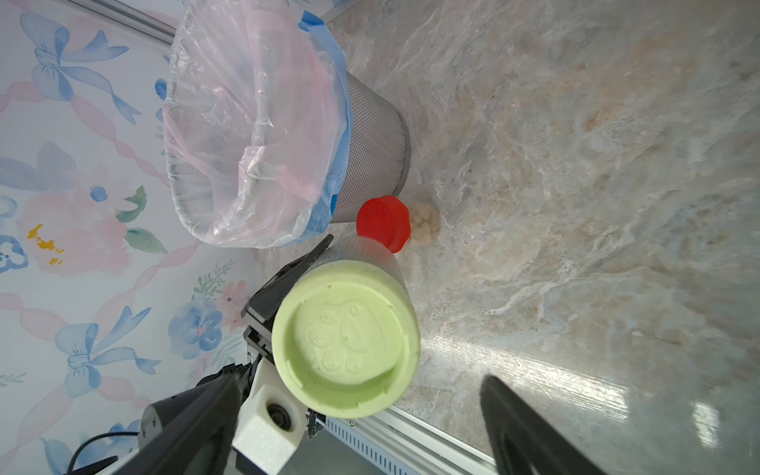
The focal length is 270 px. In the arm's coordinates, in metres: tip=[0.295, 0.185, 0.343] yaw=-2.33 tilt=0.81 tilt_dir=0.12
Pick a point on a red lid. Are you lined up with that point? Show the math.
Red lid: pixel (383, 221)
Where the gripper would land if lowered vertically: (424, 349)
Error right in the image ≈ -0.132 m
Error up in the image ≈ 0.074 m
Image right, in the arm's axes = (cos(yaw), sin(yaw)) = (cos(-2.33), sin(-2.33)) = (-0.688, -0.725)
Image up, in the arm's axes = (-sin(yaw), cos(yaw)) = (0.725, -0.688)
Move = error right × image right + error up × image up = -0.132 × (-0.688, -0.725) + 0.074 × (0.725, -0.688) = (0.144, 0.045) m
Target = tip + move = (0.295, 0.185) + (0.144, 0.045) = (0.439, 0.230) m
Distance to move = √(0.144² + 0.045²) = 0.151 m
Lined up (within 0.02 m)? 0.151 ≥ 0.02, so no
